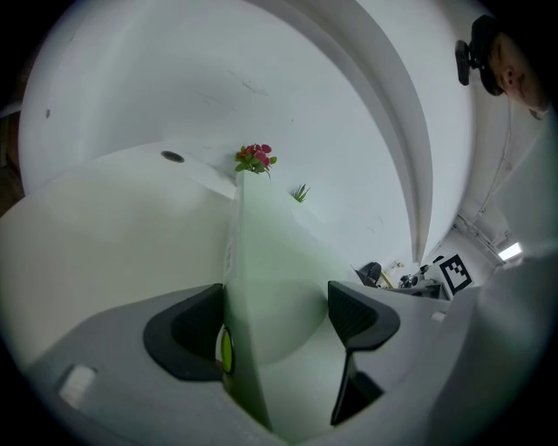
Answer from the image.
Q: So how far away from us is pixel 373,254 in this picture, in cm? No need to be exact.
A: 113 cm
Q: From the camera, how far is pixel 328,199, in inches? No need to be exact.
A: 24 in
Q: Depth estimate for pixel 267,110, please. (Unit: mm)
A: 346 mm
